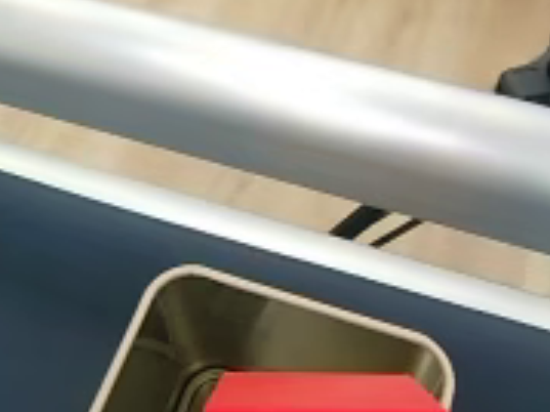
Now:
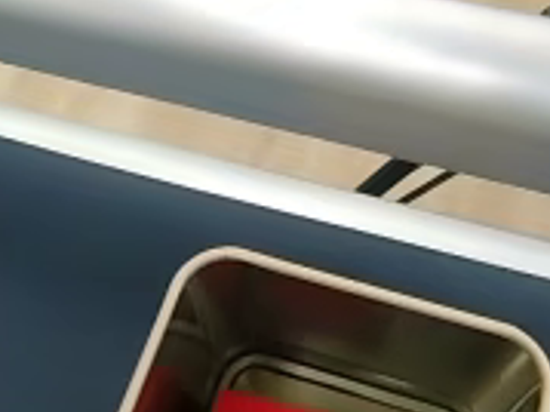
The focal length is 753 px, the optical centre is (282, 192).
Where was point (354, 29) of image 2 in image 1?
[304, 90]
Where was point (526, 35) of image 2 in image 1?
[443, 101]
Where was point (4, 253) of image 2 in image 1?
out of view
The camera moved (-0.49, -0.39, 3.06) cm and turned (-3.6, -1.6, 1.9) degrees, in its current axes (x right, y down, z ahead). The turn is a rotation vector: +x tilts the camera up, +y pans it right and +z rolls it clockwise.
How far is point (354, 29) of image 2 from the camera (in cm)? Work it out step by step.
Match in image 1: (304, 90)
Lens distortion: small
Without the rotation = (304, 90) rotated by (3.6, 1.6, -1.9) degrees = (321, 40)
Shift in x = 321 - 354 = -33 px
Pixels from centre = 321 - 282 = 39 px
Depth = (focal length * move right - pixels from centre * move ahead) / shift = (753 * (-0.49) - 39 * 3.06) / (-33) = (-368.97 - 119.34) / (-33) = -488.31 / (-33) = 14.8 cm
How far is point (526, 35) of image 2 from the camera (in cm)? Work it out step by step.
Match in image 1: (443, 101)
Lens distortion: small
Without the rotation = (443, 101) rotated by (3.6, 1.6, -1.9) degrees = (463, 46)
Shift in x = 463 - 526 = -63 px
Pixels from centre = 463 - 282 = 181 px
Depth = (focal length * move right - pixels from centre * move ahead) / shift = (753 * (-0.49) - 181 * 3.06) / (-63) = (-368.97 - 553.86) / (-63) = -922.83 / (-63) = 14.6 cm
